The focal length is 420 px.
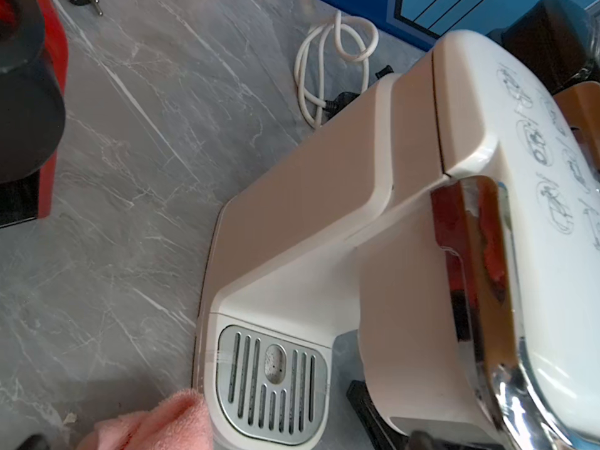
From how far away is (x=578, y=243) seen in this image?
0.198m

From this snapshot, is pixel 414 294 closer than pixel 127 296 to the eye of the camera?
Yes

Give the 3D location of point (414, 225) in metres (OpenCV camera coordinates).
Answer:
(0.052, 0.000, 0.211)

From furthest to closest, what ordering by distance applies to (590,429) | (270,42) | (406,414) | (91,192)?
(270,42) > (91,192) > (406,414) > (590,429)

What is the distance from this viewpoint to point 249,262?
0.982ft

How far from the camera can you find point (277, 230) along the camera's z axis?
28.7cm

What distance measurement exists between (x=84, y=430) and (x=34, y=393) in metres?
0.039

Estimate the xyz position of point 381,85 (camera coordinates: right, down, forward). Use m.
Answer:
(0.044, -0.075, 0.251)

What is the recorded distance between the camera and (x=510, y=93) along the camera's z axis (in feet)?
0.728

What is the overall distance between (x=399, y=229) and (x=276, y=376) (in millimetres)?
178

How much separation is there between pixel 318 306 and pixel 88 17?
0.321 metres

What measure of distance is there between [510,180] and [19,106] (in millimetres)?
189

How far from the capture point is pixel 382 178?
221 millimetres

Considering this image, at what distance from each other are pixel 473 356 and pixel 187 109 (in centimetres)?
32.5

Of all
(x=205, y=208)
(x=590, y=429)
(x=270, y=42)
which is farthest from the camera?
(x=270, y=42)

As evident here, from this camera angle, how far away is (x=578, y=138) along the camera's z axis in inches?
12.75

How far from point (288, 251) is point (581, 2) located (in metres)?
0.776

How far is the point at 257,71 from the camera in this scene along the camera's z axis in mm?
482

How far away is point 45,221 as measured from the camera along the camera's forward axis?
0.280 m

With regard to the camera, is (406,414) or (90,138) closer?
(406,414)

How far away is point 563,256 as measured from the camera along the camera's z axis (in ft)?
0.612

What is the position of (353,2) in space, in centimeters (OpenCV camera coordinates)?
(7.9, -32.9, 68.1)

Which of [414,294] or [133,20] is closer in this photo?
[414,294]
